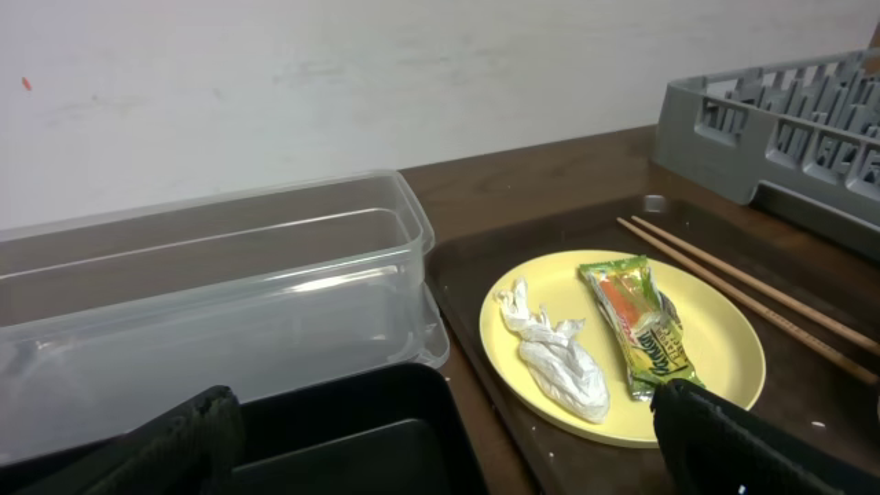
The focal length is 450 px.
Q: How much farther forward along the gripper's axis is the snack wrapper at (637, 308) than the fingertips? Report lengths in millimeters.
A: 216mm
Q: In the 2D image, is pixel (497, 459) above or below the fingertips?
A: below
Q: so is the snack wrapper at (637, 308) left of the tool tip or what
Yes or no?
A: no
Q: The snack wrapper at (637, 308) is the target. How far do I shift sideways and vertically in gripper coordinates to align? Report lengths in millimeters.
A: right: 149mm and down: 120mm
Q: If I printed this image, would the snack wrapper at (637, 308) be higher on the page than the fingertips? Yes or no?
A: yes
